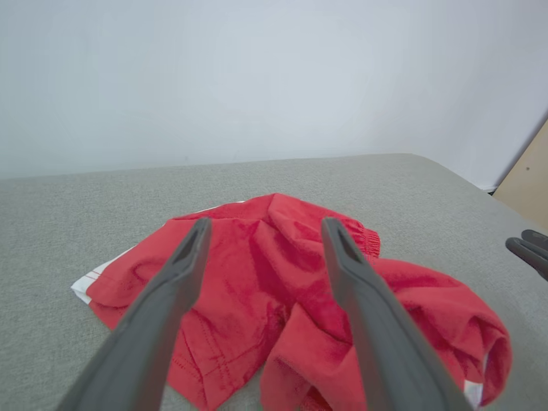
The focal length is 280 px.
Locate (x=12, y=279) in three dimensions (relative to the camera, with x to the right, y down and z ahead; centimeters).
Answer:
(-19.7, 5.6, 19.7)

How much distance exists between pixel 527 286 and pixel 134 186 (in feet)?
1.561

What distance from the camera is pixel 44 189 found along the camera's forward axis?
0.293m

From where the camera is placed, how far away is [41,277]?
20.4 cm

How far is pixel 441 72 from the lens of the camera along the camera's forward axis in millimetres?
709

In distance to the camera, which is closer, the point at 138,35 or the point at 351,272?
the point at 351,272

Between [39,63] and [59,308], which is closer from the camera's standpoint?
[59,308]

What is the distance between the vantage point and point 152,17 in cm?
39.1

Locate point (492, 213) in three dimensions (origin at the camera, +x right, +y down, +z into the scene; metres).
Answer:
(0.359, 0.013, 0.468)

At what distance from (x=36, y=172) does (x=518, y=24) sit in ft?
3.877

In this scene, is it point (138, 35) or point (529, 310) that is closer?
point (529, 310)

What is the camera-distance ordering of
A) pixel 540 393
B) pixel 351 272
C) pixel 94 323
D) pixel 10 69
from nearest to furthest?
pixel 351 272 → pixel 94 323 → pixel 540 393 → pixel 10 69

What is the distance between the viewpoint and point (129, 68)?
0.415 m

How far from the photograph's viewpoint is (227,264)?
239mm

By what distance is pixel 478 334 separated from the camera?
0.151 meters

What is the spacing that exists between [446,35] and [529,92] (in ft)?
1.775

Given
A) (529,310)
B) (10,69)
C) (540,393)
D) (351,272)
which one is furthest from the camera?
(10,69)

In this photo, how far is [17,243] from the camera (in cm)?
22.4

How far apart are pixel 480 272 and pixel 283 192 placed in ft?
0.814

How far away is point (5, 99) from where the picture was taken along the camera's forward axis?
0.366 metres

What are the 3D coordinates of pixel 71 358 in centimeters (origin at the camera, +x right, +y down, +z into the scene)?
(-12.6, 9.6, 16.7)

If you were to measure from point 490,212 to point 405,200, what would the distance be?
0.537ft

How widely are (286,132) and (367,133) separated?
24.1 centimetres
